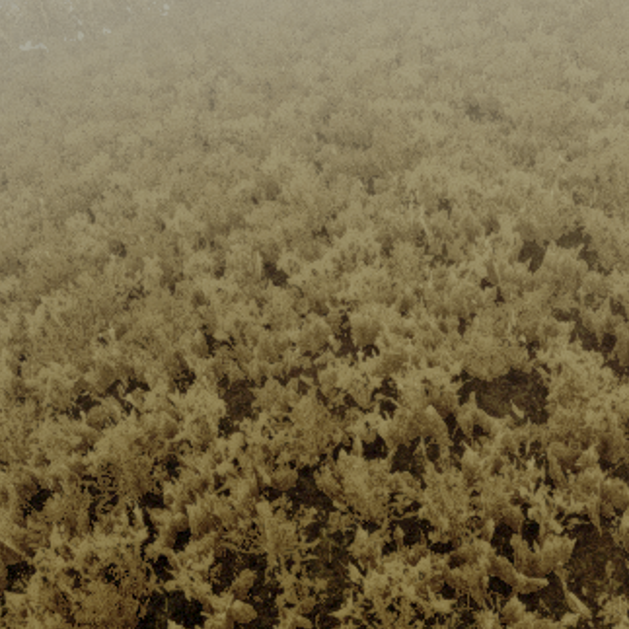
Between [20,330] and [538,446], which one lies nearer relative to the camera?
[538,446]

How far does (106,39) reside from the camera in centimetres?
1647

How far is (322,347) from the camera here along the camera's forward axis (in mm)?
6272

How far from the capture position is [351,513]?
4.97 m

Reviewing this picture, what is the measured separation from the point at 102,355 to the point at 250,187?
3.13 meters

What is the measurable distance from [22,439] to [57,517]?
39.8 inches

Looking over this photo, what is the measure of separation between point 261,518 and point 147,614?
108cm

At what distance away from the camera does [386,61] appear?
10226 millimetres

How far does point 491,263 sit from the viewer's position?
20.9ft

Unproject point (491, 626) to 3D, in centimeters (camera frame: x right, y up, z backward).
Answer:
(97, -172, -402)

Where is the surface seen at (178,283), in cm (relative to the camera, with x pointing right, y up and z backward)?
(-158, 39, -706)

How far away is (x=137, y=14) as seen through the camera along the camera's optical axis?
56.5 feet

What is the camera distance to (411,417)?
5219mm

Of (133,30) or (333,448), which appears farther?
(133,30)

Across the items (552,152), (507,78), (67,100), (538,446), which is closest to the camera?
(538,446)

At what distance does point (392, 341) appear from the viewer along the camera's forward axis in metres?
5.63

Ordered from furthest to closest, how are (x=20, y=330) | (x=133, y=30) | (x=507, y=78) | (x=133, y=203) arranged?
(x=133, y=30), (x=507, y=78), (x=133, y=203), (x=20, y=330)

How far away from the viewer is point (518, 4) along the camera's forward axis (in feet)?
36.4

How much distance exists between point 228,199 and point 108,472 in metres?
3.81

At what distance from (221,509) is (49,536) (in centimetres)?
137

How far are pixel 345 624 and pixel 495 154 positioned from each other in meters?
5.50

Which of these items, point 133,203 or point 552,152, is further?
point 133,203

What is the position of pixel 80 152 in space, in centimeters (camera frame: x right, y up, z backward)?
(-404, 279, -1007)
